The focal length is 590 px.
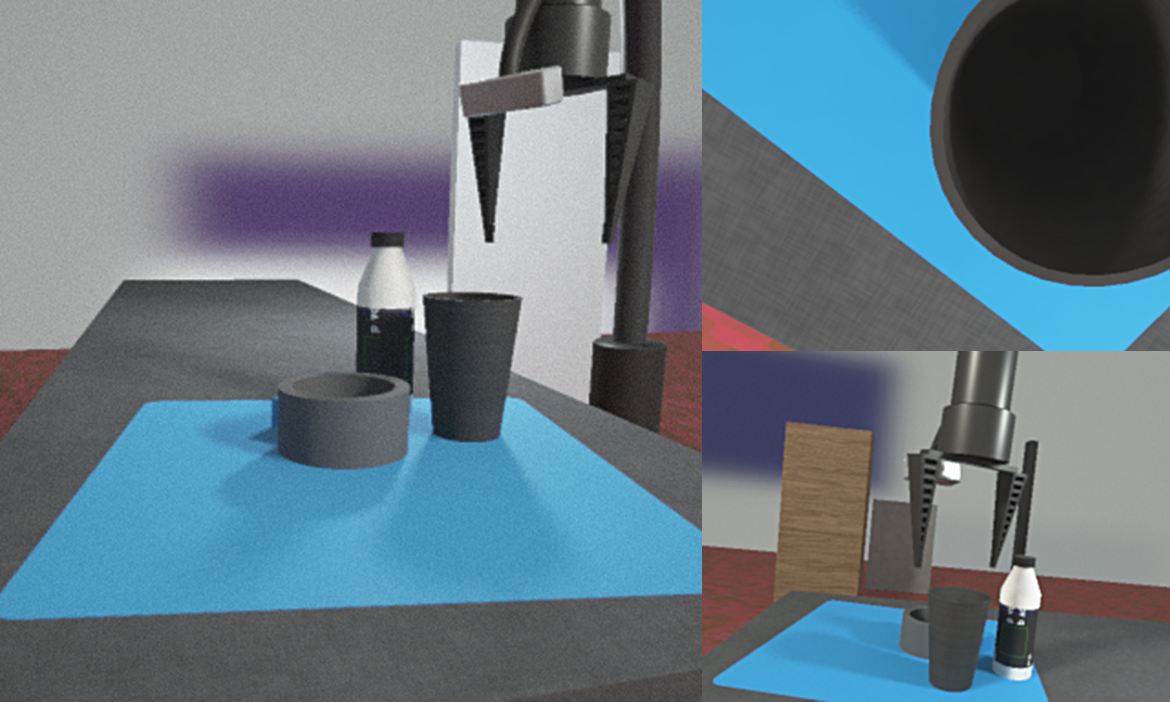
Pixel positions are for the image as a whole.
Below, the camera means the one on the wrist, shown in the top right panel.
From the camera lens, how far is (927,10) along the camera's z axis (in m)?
0.232

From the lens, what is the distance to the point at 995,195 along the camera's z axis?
0.563 feet

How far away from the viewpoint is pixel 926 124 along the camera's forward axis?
242 mm

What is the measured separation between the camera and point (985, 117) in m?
0.238

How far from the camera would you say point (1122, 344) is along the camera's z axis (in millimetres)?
269
